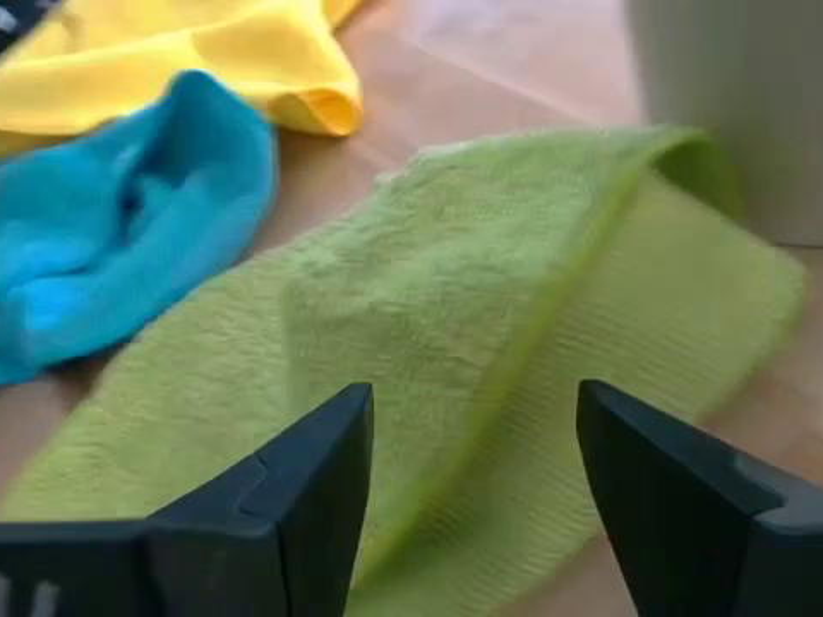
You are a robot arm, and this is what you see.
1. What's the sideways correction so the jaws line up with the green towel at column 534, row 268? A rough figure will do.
1 cm to the right
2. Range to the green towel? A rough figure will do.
about 11 cm
